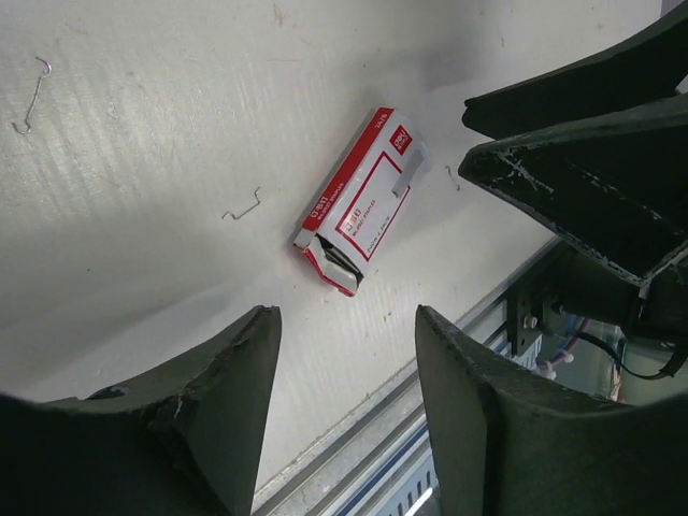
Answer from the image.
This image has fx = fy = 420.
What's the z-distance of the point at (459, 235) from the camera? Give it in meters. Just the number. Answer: 0.269
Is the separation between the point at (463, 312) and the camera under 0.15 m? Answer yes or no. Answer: no
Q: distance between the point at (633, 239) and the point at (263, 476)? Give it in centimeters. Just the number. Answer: 18.4
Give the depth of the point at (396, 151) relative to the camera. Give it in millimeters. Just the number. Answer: 189
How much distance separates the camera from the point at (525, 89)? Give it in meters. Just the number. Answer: 0.195
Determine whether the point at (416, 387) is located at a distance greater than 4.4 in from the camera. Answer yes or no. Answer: yes
